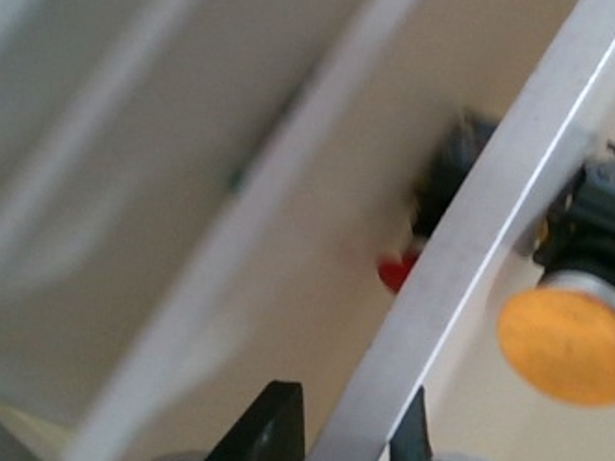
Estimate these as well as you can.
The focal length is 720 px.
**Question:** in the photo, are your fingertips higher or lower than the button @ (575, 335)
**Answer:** lower

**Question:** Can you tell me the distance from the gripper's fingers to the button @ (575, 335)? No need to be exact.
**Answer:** 6 cm

